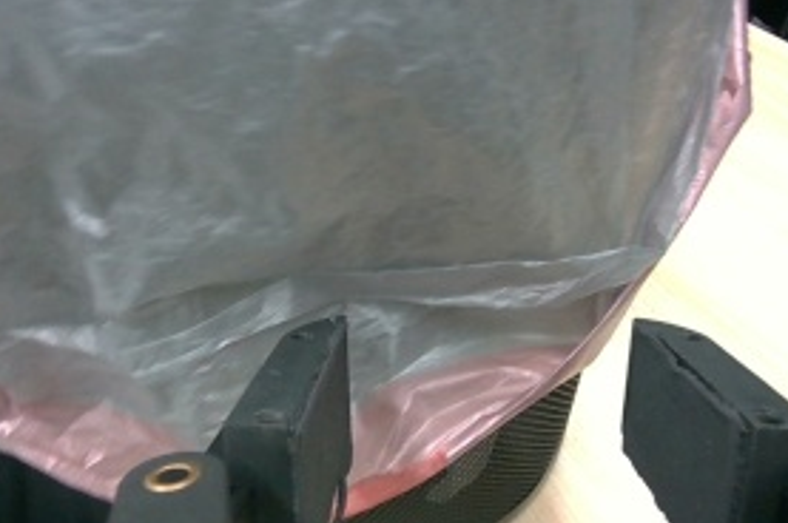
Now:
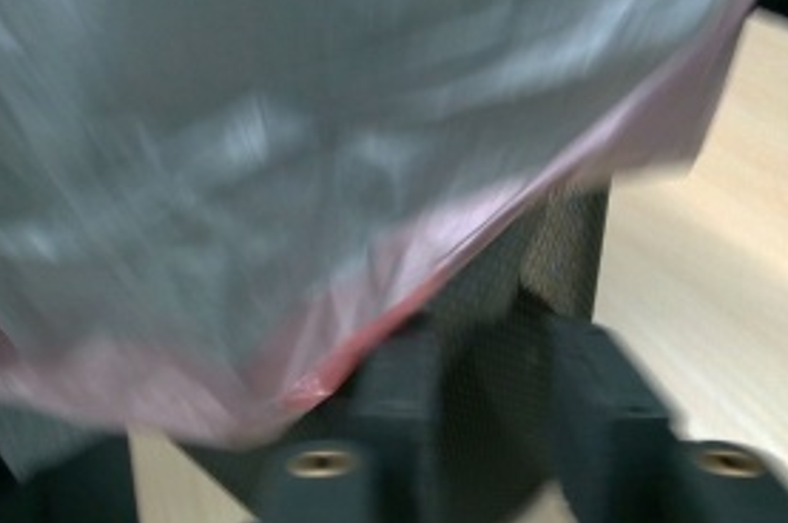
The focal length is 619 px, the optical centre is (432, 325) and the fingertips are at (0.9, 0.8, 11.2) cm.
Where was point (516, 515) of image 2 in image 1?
[507, 515]
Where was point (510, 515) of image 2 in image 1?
[502, 515]
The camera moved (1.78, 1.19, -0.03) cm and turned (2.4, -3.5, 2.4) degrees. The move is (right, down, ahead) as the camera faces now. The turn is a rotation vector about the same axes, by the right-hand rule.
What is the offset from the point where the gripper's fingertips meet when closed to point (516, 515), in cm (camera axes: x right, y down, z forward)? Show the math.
Match in image 1: (507, 515)
Lens distortion: small
Without the rotation = (507, 515) rotated by (-2.4, 3.5, -2.4) degrees = (556, 542)
Disparity in x = 556 - 516 = 40 px
Pixels from centre = 556 - 432 = 124 px
Depth = (focal length * move right - pixels from centre * move ahead) / disparity = (619 * 1.78 - 124 * (-0.03)) / 40 = (1101.82 - (-3.72)) / 40 = 1105.54 / 40 = 27.6 cm
Right of the camera = (x - centre x) * depth / focal length = (516 - 432) * 27.6 / 619 = 3.7 cm
Down from the camera = (y - centre y) * depth / focal length = (515 - 325) * 27.6 / 619 = 8.5 cm
Offset = (right, down, depth) - fingertips = (3.7, 8.5, 27.6) - (0.9, 0.8, 11.2) = (2.8, 7.7, 16.4) cm
Would the fingertips close on that exact spot? no
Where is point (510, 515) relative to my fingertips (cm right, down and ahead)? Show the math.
Match in image 1: (502, 515)
Lens distortion: small
Without the rotation = (502, 515) rotated by (-2.4, 3.5, -2.4) degrees = (551, 542)
Disparity in x = 551 - 510 = 41 px
Pixels from centre = 551 - 432 = 119 px
Depth = (focal length * move right - pixels from centre * move ahead) / disparity = (619 * 1.78 - 119 * (-0.03)) / 41 = (1101.82 - (-3.57)) / 41 = 1105.39 / 41 = 27.0 cm
Right of the camera = (x - centre x) * depth / focal length = (510 - 432) * 27.0 / 619 = 3.4 cm
Down from the camera = (y - centre y) * depth / focal length = (515 - 325) * 27.0 / 619 = 8.3 cm
Offset = (right, down, depth) - fingertips = (3.4, 8.3, 27.0) - (0.9, 0.8, 11.2) = (2.5, 7.5, 15.8) cm
Would the fingertips close on that exact spot? no
